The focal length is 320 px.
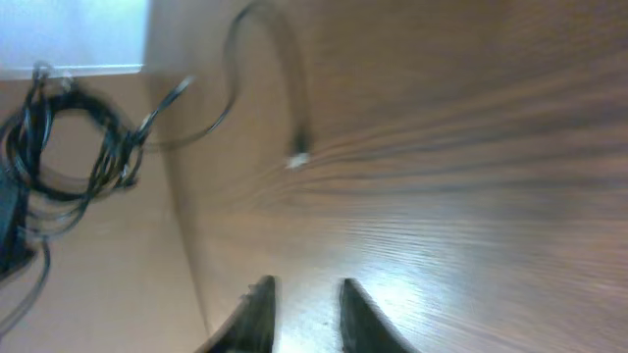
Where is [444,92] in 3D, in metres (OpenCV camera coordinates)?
(0.058, -0.036, 0.137)

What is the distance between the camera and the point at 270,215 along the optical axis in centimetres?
33.1

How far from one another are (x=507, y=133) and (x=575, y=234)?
0.041 metres

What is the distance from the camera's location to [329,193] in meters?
0.230

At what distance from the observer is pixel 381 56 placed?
0.163m

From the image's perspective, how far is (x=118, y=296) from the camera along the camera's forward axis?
80.5 cm

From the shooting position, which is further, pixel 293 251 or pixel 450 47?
pixel 293 251

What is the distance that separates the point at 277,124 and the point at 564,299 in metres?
0.220

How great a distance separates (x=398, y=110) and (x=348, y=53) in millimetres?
49

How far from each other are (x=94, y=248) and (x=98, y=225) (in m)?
0.059

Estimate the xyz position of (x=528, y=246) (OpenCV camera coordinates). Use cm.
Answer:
(8.3, 2.7, 12.1)

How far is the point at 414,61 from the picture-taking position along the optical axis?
0.147 m

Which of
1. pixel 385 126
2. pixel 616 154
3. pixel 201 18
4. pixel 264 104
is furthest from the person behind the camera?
pixel 201 18

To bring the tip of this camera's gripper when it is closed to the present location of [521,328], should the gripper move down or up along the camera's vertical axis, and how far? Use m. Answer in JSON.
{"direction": "down", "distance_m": 0.028}

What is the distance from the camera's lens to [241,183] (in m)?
0.386

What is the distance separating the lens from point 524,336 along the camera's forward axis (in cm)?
13.0

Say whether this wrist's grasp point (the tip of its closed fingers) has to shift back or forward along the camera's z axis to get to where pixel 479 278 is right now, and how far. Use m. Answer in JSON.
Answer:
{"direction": "forward", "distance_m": 0.047}

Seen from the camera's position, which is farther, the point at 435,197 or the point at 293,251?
the point at 293,251

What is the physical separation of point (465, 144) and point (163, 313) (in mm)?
939

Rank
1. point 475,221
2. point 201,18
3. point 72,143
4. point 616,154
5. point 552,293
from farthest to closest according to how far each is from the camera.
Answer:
point 72,143 > point 201,18 > point 475,221 > point 552,293 > point 616,154

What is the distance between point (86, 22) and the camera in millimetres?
635

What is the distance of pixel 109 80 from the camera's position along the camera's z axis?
0.841m

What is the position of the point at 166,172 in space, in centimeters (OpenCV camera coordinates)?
(-41.0, -1.0, 89.8)

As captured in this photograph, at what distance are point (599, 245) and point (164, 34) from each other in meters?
0.659

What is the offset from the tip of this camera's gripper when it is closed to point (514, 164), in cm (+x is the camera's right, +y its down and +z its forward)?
(7.7, -3.9, 2.4)

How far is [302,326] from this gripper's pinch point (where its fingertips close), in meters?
0.256

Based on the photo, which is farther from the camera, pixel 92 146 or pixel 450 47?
pixel 92 146
